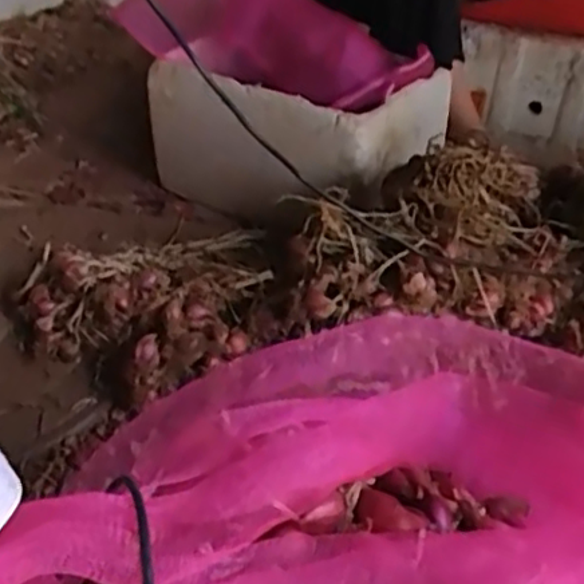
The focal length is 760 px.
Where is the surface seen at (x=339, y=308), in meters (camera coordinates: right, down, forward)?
(0.059, 0.021, 0.949)

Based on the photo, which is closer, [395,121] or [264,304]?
[264,304]

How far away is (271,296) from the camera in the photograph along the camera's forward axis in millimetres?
1011

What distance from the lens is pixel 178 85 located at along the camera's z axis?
4.457 feet

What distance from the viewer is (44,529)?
366 millimetres

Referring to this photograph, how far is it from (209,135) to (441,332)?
62.7cm

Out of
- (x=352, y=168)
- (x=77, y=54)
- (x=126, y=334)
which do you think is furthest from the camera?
(x=77, y=54)

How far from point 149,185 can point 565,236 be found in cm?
85.2

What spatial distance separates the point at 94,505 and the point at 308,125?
949 millimetres

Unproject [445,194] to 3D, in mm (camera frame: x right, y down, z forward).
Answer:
(204, -129, 1016)

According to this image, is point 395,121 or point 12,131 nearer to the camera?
point 395,121

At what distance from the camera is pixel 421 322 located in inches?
36.39

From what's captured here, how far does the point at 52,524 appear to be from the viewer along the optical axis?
14.54 inches

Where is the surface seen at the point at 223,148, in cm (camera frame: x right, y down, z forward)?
(-12.1, -25.2, 133.4)

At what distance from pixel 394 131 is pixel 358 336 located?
47.6cm

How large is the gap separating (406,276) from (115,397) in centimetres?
41.4

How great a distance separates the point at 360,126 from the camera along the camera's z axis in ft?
3.95

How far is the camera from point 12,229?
134.0 centimetres

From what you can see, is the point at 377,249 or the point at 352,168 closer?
the point at 377,249

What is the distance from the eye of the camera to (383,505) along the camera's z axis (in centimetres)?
52.8

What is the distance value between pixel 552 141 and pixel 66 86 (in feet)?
3.68

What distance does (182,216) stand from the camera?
4.777 feet

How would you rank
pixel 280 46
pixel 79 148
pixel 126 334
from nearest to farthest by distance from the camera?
1. pixel 126 334
2. pixel 280 46
3. pixel 79 148
